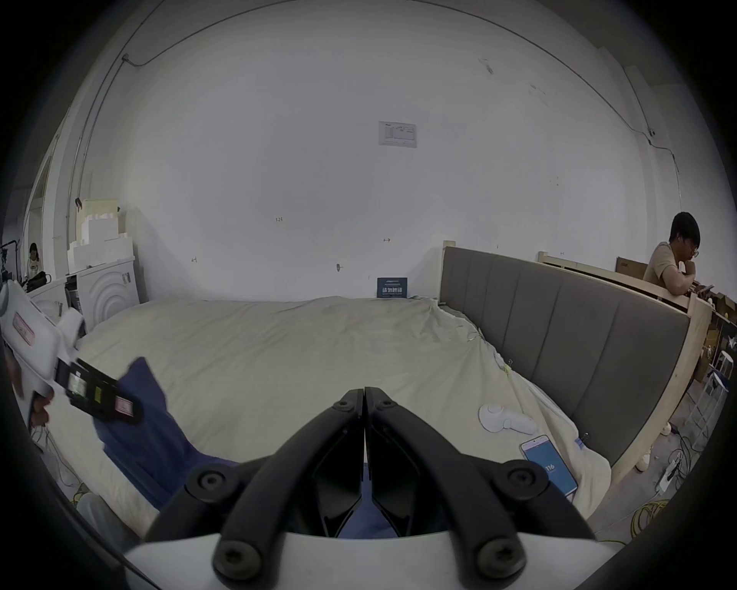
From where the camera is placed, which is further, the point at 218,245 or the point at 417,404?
the point at 218,245

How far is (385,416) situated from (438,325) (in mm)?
785

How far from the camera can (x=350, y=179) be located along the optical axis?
1.091 m

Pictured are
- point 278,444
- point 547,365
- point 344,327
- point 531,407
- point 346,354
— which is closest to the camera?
point 278,444

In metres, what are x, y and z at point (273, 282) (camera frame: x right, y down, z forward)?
(-0.559, -0.080, 1.209)

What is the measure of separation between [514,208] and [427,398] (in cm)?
138.9

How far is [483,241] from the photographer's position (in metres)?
1.233

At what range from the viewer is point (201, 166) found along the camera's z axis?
964mm

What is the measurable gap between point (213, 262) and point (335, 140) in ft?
3.400

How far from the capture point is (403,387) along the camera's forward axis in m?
0.490

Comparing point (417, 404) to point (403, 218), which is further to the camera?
point (403, 218)

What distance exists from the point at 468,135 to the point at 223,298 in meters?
1.873

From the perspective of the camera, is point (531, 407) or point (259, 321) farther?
point (259, 321)

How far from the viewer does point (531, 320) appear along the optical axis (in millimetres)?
461

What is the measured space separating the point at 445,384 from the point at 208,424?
55.7 centimetres

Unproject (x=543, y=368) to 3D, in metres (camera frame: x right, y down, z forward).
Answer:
(0.425, 0.176, 0.399)

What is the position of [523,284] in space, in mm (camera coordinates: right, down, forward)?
(424, -30, 502)

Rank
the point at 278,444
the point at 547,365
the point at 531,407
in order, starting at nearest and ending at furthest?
the point at 278,444, the point at 531,407, the point at 547,365

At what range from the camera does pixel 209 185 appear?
1011 mm

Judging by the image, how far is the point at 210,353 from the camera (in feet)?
1.900

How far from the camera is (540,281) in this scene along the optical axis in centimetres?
43.7

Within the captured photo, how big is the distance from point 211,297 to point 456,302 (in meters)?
1.453

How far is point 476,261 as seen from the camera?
778mm
